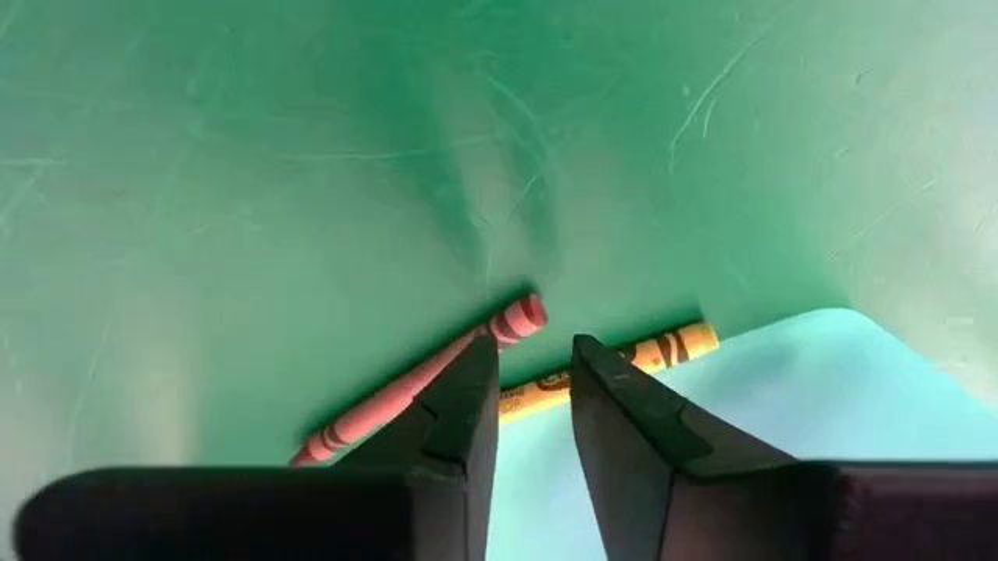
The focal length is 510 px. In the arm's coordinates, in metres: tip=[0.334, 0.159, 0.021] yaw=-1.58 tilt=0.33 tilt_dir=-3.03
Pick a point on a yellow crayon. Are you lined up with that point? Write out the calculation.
Yellow crayon: at (663, 346)
Where the gripper would land: (537, 311)
Error right in the picture: about 0.034 m
Error up in the picture: about -0.017 m
Picture right, in the arm's axes = (cos(yaw), sin(yaw)) = (cos(-1.58), sin(-1.58)) = (-0.009, -1.000)
Picture up, in the arm's axes = (-sin(yaw), cos(yaw)) = (1.000, -0.009)
Move = error right * picture right + error up * picture up = 0.034 * (-0.009, -1.000) + (-0.017) * (1.000, -0.009) = (-0.017, -0.034) m
New position = tip + move = (0.334, 0.159) + (-0.017, -0.034) = (0.317, 0.125) m
Distance to move = sqrt((-0.017)^2 + (-0.034)^2) = 0.038 m
Lined up (within 0.02 m)? 0.038 >= 0.02, so no
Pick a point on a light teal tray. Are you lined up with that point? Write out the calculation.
Light teal tray: at (811, 388)
Where the gripper would land: (537, 311)
Error right in the picture: about 0.088 m
Error up in the picture: about -0.043 m
Picture right, in the arm's axes = (cos(yaw), sin(yaw)) = (cos(-1.58), sin(-1.58)) = (-0.009, -1.000)
Picture up, in the arm's axes = (-sin(yaw), cos(yaw)) = (1.000, -0.009)
Move = error right * picture right + error up * picture up = 0.088 * (-0.009, -1.000) + (-0.043) * (1.000, -0.009) = (-0.044, -0.088) m
New position = tip + move = (0.334, 0.159) + (-0.044, -0.088) = (0.290, 0.071) m
Distance to move = sqrt((-0.044)^2 + (-0.088)^2) = 0.098 m
Lined up (within 0.02 m)? 0.098 >= 0.02, so no
